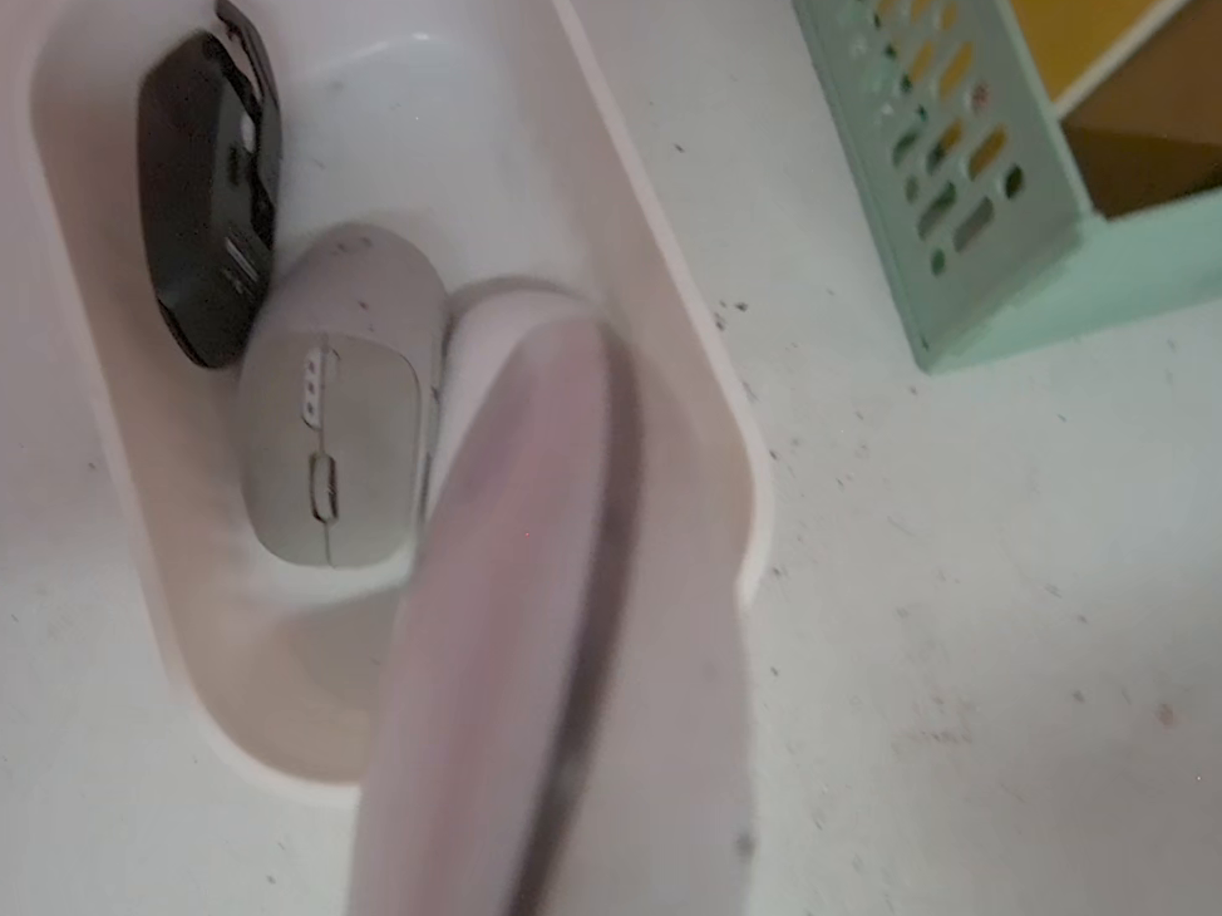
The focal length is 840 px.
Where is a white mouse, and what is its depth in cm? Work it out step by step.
Pixel: (334, 415)
Endpoints: (237, 385), (435, 405)
Span in the image = √((435 - 237)² + (405 - 385)²) = 199 px
Actual span ≈ 6.2 cm
Depth = focal length · actual span / span in the image = 840 · 6.2 / 199 = 26.2 cm
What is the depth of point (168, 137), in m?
0.251
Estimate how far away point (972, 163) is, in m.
0.236
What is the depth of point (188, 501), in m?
0.256
